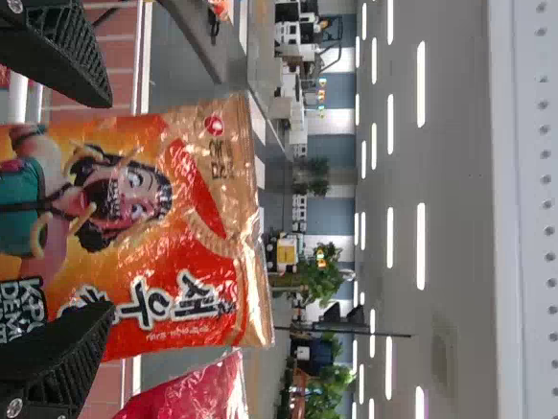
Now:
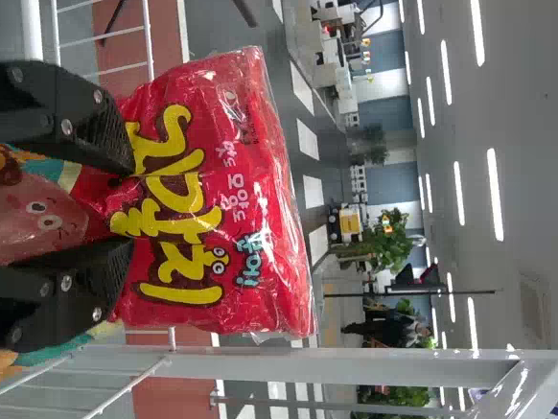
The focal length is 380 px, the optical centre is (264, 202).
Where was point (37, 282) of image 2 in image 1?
on the gripper
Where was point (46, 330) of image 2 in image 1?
on the gripper
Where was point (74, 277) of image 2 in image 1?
on the gripper
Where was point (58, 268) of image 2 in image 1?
on the gripper
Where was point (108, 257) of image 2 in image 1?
on the gripper
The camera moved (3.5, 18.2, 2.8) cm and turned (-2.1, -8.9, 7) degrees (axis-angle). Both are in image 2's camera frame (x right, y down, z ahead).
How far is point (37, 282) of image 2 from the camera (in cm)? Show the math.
In image 1: it moves with the camera, so can't triangulate
Depth by eye ~ 11.9 cm
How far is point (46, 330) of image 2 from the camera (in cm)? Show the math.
In image 1: it moves with the camera, so can't triangulate
Depth by eye ~ 12.4 cm
